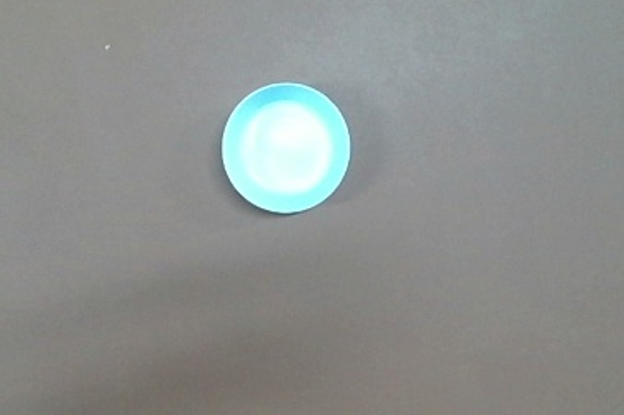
the blue bowl depth from viewpoint (cm):
62
the blue bowl breadth (cm):
12
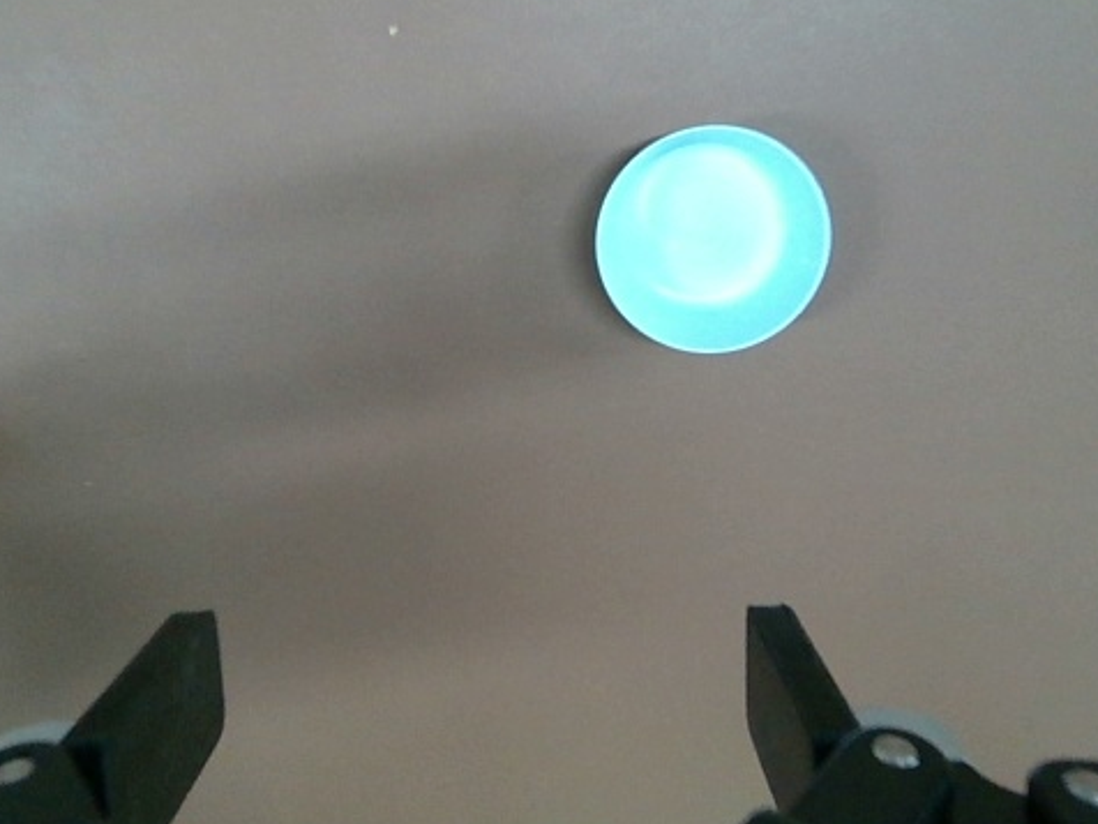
the blue bowl depth from viewpoint (cm):
48
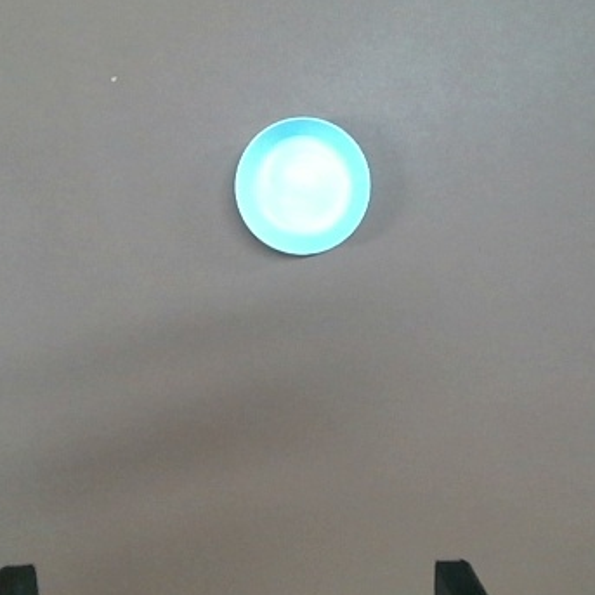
the blue bowl depth from viewpoint (cm):
63
